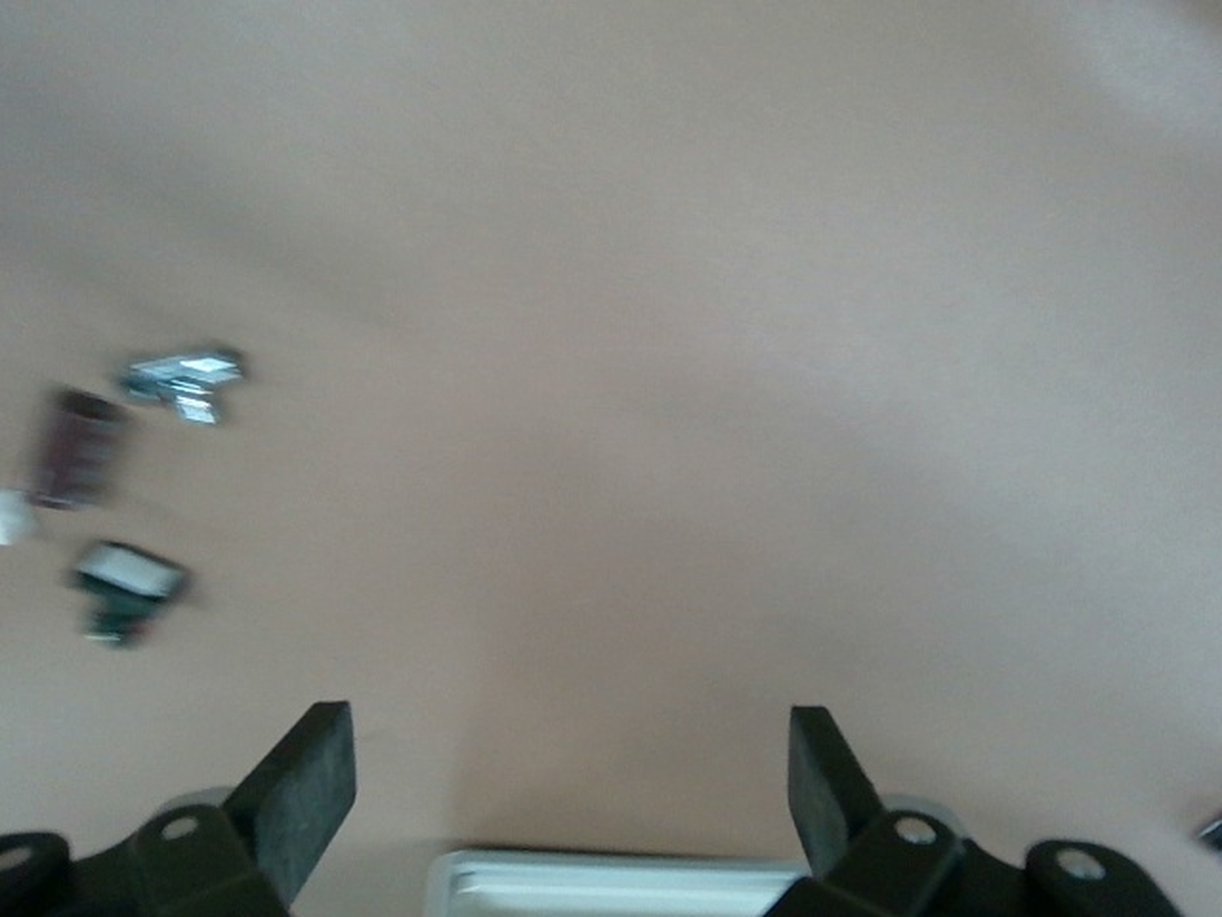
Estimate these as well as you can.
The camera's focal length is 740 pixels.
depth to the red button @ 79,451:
39.7 centimetres
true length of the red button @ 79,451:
6.6 centimetres
